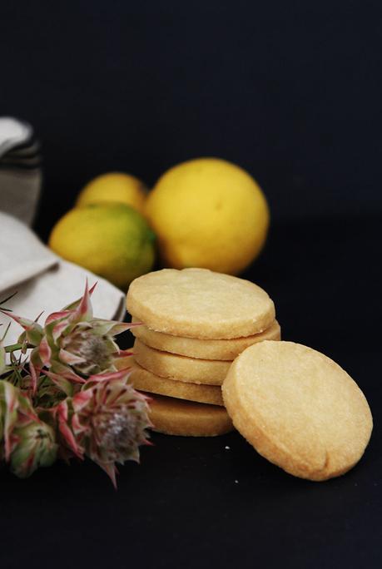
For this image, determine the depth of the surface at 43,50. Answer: About 87.3 cm.
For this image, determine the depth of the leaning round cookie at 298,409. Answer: About 49.3 cm.
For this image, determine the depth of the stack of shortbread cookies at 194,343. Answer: About 51.7 cm.
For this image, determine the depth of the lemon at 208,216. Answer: About 70.5 cm.
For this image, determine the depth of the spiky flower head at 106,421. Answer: About 45.6 cm.
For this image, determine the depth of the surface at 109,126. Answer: About 90.8 cm.
